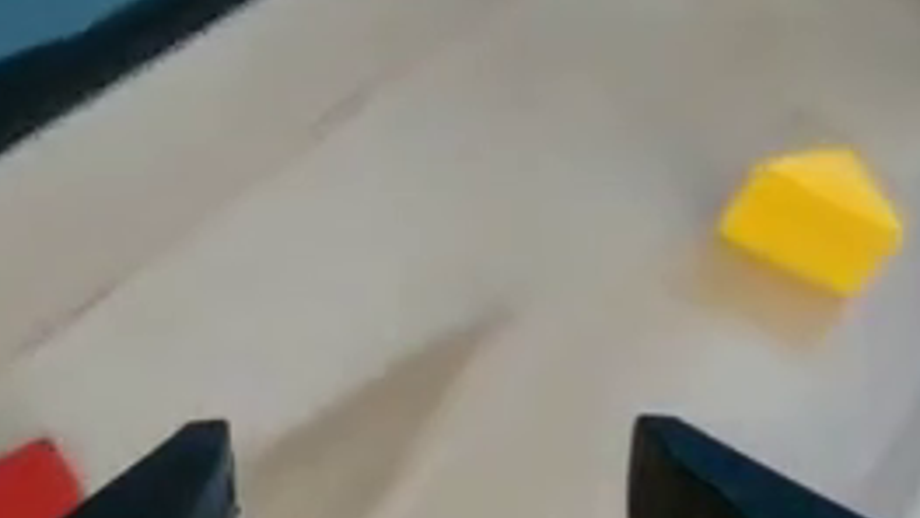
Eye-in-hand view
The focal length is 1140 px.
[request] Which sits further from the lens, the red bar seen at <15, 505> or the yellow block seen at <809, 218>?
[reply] The yellow block
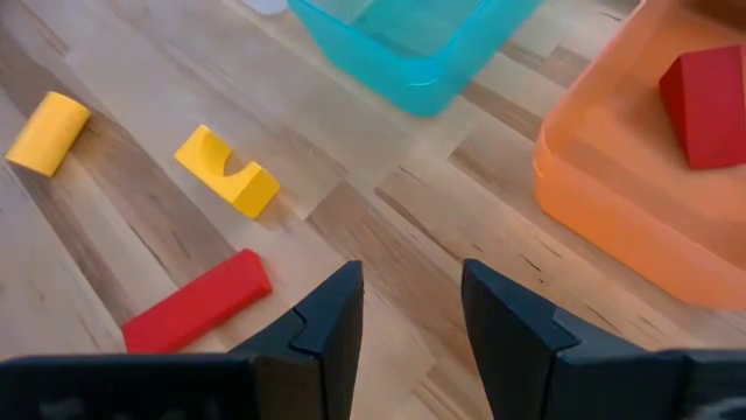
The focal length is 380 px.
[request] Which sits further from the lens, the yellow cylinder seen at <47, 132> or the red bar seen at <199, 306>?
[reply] The yellow cylinder
